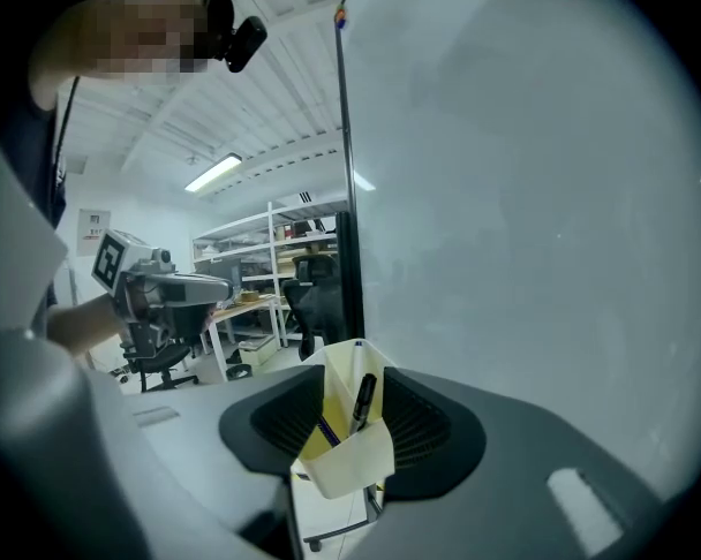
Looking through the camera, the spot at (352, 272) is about 23.2 centimetres away.
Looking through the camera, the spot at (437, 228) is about 11.9 centimetres away.
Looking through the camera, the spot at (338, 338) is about 108.1 centimetres away.
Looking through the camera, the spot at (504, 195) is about 7.2 centimetres away.
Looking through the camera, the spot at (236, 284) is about 164.1 centimetres away.
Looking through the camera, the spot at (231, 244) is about 308.2 centimetres away.
